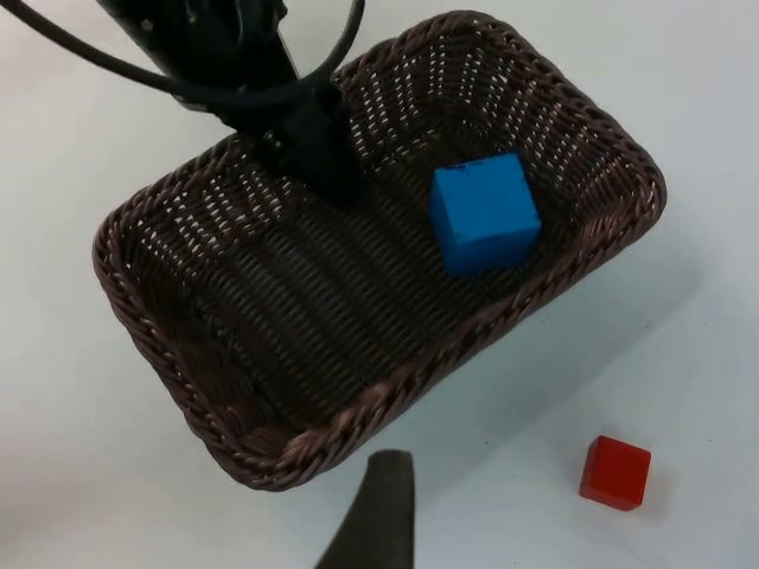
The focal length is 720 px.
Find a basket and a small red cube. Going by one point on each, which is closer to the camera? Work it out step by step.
Basket: pixel (293, 319), depth ≈ 44.5 cm
Small red cube: pixel (614, 474), depth ≈ 38.3 cm
Depths: 38.3 < 44.5
Answer: small red cube
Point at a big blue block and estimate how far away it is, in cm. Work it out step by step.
Location: (483, 212)
Opposite edges: (472, 161), (496, 268)
Size in pixels = √((496 − 472)² + (268 − 161)²) = 110 px
Real size ≈ 6.6 cm
Depth = focal length × real size ÷ size in pixels = 720 × 6.6 ÷ 110 = 43.2 cm
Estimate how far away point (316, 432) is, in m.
0.371
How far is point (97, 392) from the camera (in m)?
0.436
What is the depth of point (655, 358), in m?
0.440
